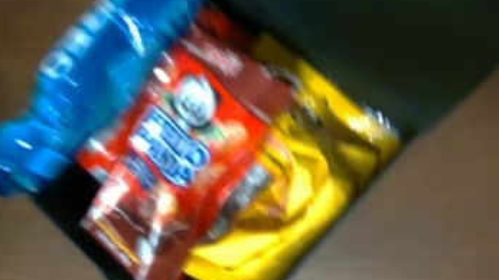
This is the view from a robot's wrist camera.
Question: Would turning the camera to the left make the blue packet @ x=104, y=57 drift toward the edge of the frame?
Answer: no

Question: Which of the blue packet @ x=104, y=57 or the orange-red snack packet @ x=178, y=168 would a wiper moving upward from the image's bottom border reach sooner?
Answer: the orange-red snack packet

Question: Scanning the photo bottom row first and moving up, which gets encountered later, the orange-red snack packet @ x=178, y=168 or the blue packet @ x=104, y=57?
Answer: the blue packet

